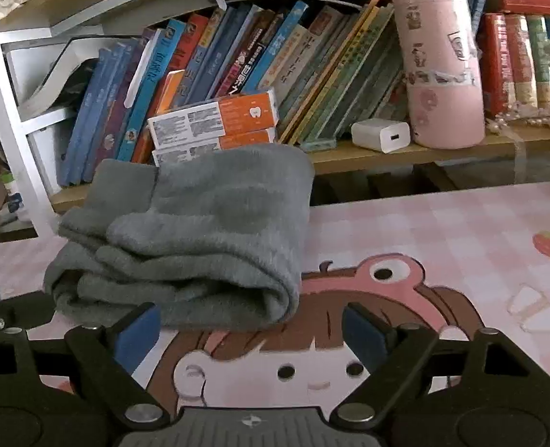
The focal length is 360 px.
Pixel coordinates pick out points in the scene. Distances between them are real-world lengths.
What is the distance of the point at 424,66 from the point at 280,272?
0.251 metres

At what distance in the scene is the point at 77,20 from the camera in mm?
430

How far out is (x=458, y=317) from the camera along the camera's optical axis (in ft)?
0.617

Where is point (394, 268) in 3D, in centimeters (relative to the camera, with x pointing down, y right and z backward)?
(3.2, 8.5, -24.5)

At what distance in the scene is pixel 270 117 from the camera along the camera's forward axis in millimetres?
370

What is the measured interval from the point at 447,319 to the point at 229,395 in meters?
0.130

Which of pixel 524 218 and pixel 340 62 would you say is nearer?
pixel 524 218

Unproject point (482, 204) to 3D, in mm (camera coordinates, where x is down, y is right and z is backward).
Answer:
(-17, 194, -297)

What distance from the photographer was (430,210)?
0.308 metres

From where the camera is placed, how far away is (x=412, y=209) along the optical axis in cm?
31.6

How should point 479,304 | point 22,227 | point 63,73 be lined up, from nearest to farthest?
point 479,304, point 63,73, point 22,227

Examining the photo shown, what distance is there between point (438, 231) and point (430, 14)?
20.1 centimetres

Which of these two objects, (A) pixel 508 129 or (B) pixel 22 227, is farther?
(B) pixel 22 227

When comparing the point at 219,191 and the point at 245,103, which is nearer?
the point at 219,191

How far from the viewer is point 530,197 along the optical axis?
286 millimetres

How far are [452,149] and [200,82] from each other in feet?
0.995

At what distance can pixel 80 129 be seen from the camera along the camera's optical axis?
46.8 cm

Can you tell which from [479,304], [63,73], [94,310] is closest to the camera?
[479,304]

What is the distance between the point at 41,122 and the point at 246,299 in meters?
0.439

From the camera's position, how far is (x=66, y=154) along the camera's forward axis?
486 millimetres

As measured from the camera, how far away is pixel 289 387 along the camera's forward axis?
0.172 metres

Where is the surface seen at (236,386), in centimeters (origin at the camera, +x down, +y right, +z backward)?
(8.7, -1.9, -17.8)

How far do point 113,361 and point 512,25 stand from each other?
0.484m
